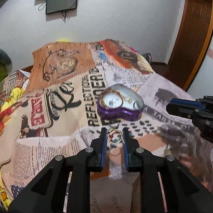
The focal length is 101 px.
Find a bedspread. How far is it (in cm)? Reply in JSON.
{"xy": [57, 147], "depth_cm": 16.1}
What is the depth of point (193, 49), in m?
1.192
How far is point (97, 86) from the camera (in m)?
0.289
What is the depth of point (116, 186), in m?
0.110
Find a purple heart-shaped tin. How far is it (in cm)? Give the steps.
Pixel: (132, 114)
Opposite edges: (96, 101), (144, 103)
Size in pixels = sqrt((144 - 96)**2 + (103 - 101)**2) = 48 px
Real size ~ 10.1 cm
Depth = focal length * real size / size in pixels = 101 * 10.1 / 48 = 21.3 cm
